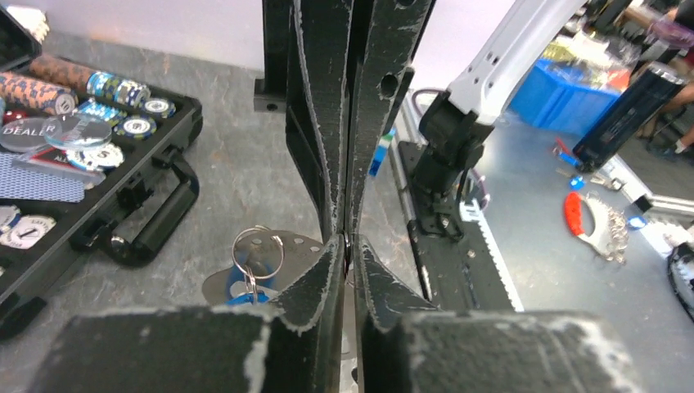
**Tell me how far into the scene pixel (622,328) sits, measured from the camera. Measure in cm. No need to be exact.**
47cm

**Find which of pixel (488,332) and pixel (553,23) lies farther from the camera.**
pixel (553,23)

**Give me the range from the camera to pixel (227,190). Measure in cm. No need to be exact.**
45cm

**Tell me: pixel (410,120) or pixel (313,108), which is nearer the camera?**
pixel (313,108)

